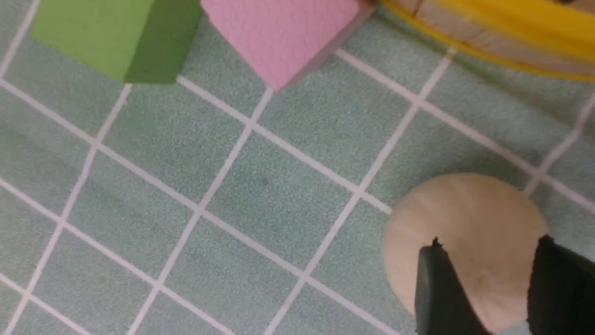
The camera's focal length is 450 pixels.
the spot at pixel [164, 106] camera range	20.0 centimeters
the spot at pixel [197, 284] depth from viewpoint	20.3 centimeters
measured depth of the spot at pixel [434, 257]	10.2 centimeters
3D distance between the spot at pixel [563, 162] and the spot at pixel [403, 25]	7.5 centimeters
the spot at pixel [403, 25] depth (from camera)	16.6 centimeters
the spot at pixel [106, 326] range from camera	21.4 centimeters
